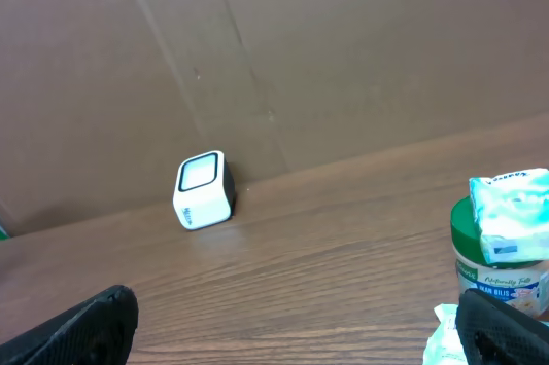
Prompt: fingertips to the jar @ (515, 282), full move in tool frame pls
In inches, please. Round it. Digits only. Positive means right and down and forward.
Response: (6, 3, 4)

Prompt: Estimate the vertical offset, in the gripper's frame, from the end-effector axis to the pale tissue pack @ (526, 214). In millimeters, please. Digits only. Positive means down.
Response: 29

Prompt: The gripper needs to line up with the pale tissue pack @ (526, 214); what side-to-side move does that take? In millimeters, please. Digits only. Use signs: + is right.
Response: 136

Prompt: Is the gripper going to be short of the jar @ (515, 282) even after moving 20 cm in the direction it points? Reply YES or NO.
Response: NO

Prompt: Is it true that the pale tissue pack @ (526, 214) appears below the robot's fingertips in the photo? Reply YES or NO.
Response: NO

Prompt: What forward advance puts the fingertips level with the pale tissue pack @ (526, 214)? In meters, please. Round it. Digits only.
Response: 0.10

